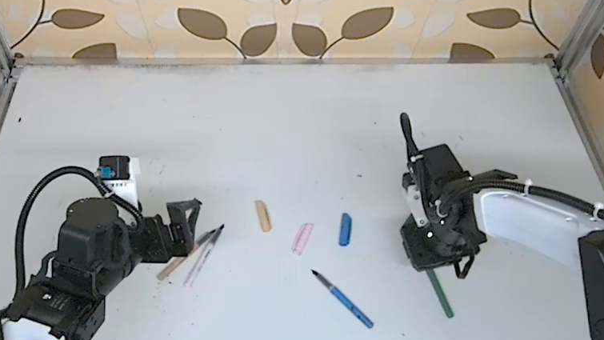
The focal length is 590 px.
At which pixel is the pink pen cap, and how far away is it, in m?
(303, 234), 0.966 m
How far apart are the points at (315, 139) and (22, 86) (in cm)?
60.8
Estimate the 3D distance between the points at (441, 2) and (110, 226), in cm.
80.4
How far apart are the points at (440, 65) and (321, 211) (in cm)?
45.3
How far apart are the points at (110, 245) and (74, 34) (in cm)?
66.5
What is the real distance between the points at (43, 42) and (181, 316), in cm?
65.1
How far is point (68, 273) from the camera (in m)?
0.64
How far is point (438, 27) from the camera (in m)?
1.20
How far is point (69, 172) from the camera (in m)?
0.74
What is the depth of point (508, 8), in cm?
115.5
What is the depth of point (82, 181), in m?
0.73
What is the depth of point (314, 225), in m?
0.98
